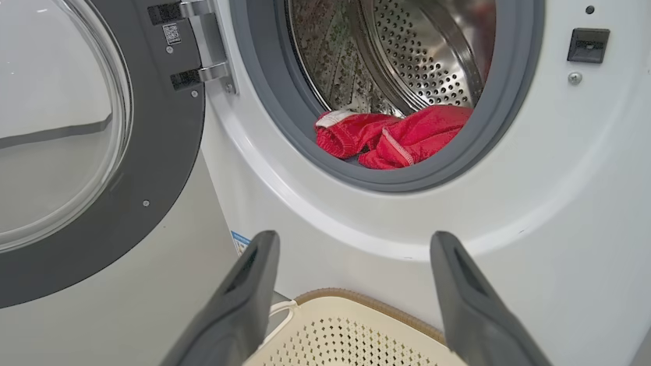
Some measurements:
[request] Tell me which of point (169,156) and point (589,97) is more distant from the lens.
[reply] point (169,156)
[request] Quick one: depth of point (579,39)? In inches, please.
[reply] 9.7
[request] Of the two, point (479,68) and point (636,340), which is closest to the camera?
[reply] point (636,340)
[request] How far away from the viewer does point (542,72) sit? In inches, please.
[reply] 10.7
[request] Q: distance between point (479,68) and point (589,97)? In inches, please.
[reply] 16.2
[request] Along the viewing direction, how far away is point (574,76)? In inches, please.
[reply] 10.2
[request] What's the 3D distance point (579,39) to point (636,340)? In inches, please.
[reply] 9.8
